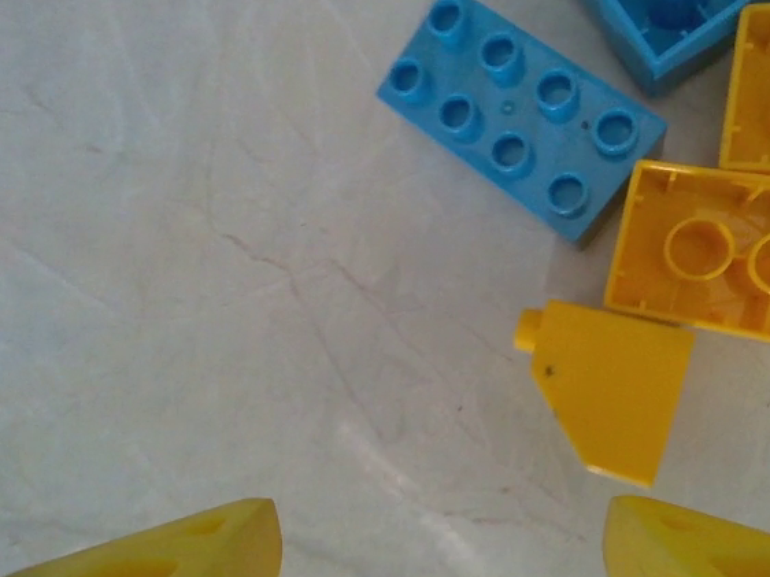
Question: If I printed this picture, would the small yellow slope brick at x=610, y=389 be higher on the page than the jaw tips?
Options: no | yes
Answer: yes

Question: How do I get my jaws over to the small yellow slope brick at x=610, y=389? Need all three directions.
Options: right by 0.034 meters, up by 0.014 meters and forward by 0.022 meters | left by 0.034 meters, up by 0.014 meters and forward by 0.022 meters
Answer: right by 0.034 meters, up by 0.014 meters and forward by 0.022 meters

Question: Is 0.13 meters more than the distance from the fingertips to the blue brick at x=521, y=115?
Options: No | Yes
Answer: Yes

